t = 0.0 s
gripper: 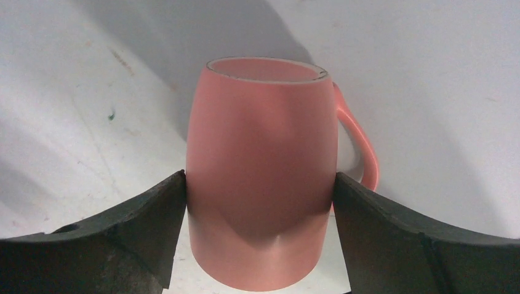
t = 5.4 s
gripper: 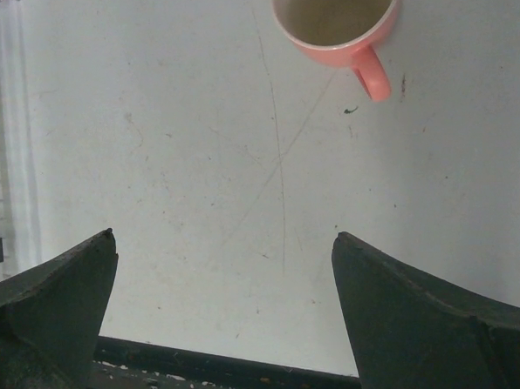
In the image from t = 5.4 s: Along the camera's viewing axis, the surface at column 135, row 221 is 42.4 centimeters out.
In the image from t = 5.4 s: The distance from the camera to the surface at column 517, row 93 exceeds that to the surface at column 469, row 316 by 23.3 centimeters.
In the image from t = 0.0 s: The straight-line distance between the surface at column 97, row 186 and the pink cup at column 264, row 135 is 21.5 centimeters.
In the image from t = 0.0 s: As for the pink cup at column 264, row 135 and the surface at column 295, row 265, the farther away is the surface at column 295, row 265.
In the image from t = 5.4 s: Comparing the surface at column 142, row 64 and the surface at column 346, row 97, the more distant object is the surface at column 142, row 64.
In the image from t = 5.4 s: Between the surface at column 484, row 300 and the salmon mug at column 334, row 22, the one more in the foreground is the surface at column 484, row 300.
